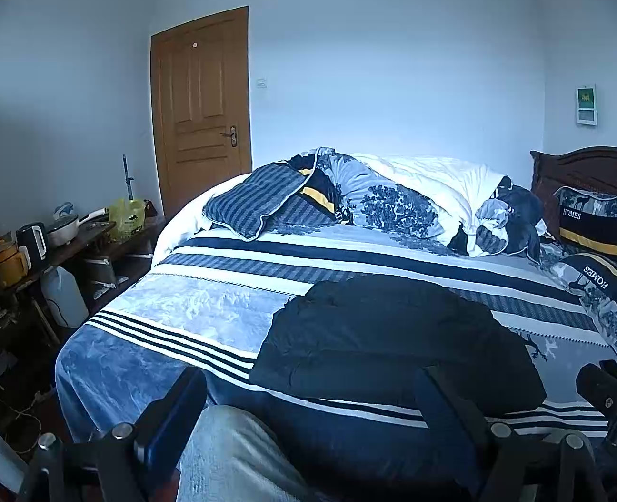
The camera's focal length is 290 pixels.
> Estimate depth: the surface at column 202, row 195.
130 centimeters
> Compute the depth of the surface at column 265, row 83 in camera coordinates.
204 centimeters
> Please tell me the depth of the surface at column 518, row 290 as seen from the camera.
78 centimeters
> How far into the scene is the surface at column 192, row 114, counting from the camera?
224 centimeters
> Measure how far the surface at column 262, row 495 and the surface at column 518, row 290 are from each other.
94 centimeters
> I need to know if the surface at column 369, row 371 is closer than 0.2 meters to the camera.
no
